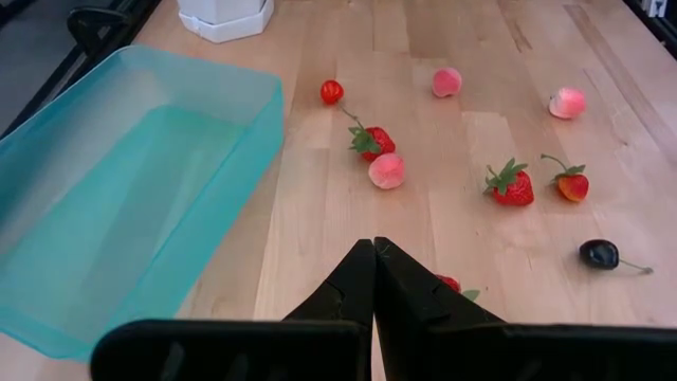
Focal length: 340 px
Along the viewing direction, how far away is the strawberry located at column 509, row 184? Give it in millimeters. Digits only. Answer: 290
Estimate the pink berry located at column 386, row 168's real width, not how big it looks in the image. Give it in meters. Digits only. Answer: 0.031
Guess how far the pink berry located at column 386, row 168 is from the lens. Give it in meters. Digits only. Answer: 0.305
